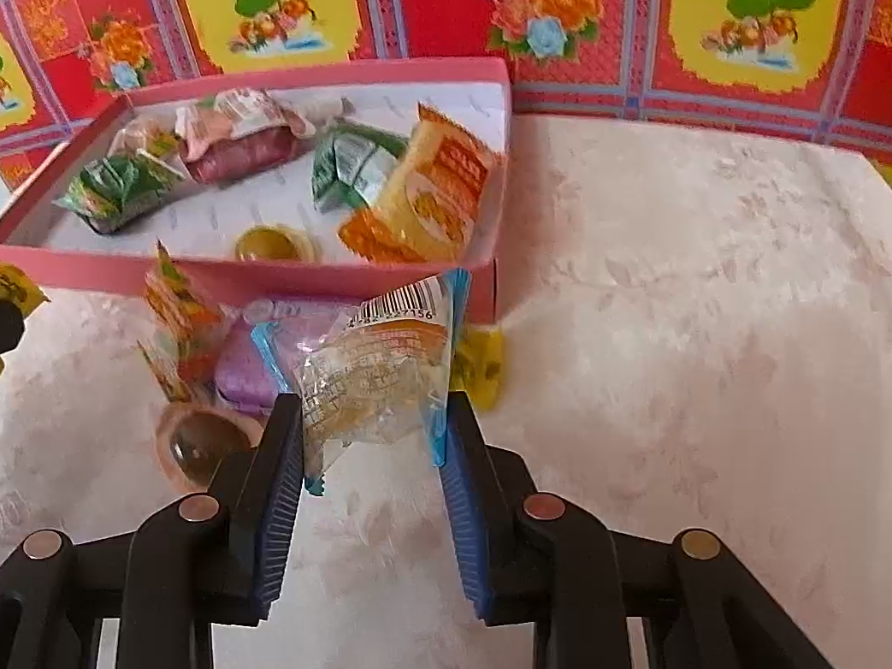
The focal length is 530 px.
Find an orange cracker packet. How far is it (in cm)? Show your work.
Position in the image: (423, 217)
Edge pixels: (389, 177), (472, 231)
Span in the image = sqrt((472 - 389)**2 + (231 - 177)**2) = 99 px
Real span ~ 3.9 cm
Distance from the camera = focal length * real span / span in the image = 530 * 3.9 / 99 = 20.9 cm
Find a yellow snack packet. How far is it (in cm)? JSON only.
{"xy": [0, 282], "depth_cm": 15.7}
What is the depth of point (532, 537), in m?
0.069
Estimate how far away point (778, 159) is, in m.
0.232
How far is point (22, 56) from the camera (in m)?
0.332
